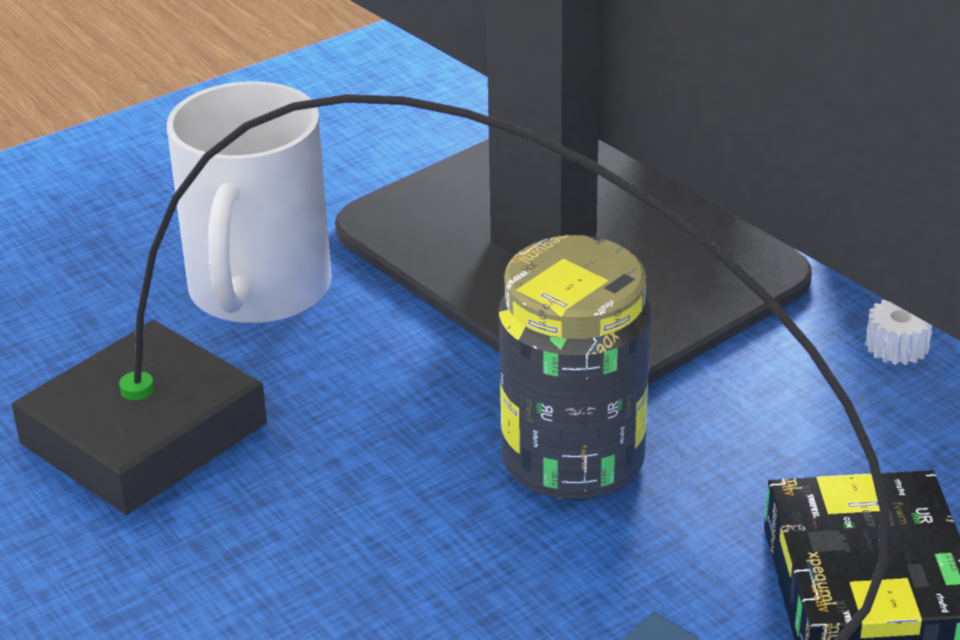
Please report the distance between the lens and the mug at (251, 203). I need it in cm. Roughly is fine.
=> 96
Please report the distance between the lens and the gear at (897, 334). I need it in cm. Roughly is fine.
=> 96
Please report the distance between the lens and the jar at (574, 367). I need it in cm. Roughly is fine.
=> 84
